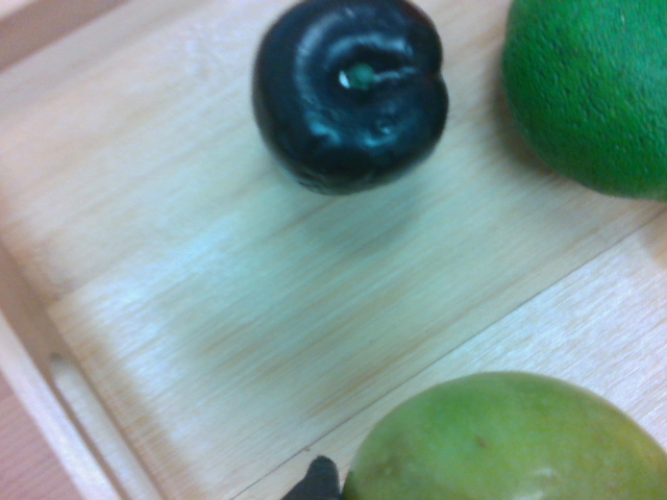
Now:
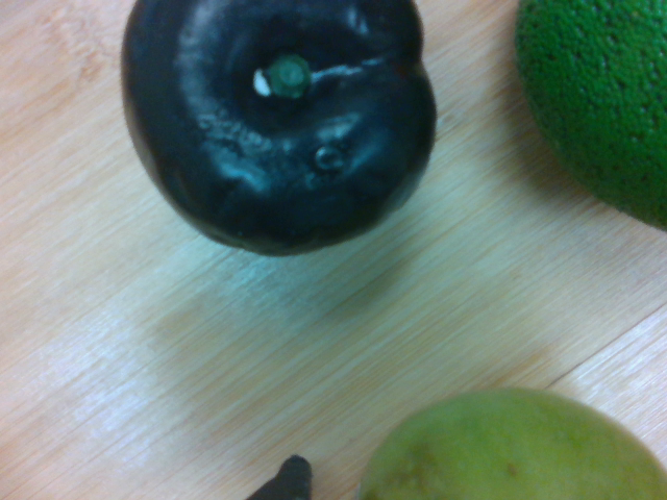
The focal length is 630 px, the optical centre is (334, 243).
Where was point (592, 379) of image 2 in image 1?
[549, 304]
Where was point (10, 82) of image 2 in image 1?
[144, 75]
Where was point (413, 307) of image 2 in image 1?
[420, 247]
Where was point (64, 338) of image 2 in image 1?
[169, 258]
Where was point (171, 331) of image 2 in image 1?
[246, 256]
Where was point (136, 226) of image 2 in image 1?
[225, 180]
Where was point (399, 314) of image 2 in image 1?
[410, 252]
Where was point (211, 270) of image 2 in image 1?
[276, 214]
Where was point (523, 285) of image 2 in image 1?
[500, 235]
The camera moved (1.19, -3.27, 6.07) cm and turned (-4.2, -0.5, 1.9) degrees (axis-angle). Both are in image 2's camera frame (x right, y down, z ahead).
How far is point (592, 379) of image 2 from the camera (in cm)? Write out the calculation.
In image 1: (549, 304)
Lens distortion: small
With the camera's turn undone = (549, 304) rotated by (4.2, 0.5, -1.9) degrees = (555, 251)
Disparity in y = 251 - 379 = -128 px
Pixels from centre = 251 - 243 = 8 px
Depth = (focal length * move down - pixels from centre * move ahead) / disparity = (630 * (-3.27) - 8 * 6.07) / (-128) = (-2060.1 - 48.56) / (-128) = -2108.66 / (-128) = 16.5 cm
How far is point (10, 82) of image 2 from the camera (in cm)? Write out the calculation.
In image 1: (144, 75)
Lens distortion: small
With the camera's turn undone = (144, 75) rotated by (4.2, 0.5, -1.9) degrees = (139, 31)
Disparity in x = 139 - 10 = 129 px
Pixels from centre = 139 - 334 = -195 px
Depth = (focal length * move right - pixels from centre * move ahead) / disparity = (630 * 1.19 - (-195) * 6.07) / 129 = (749.7 - (-1183.65)) / 129 = 1933.35 / 129 = 15.0 cm
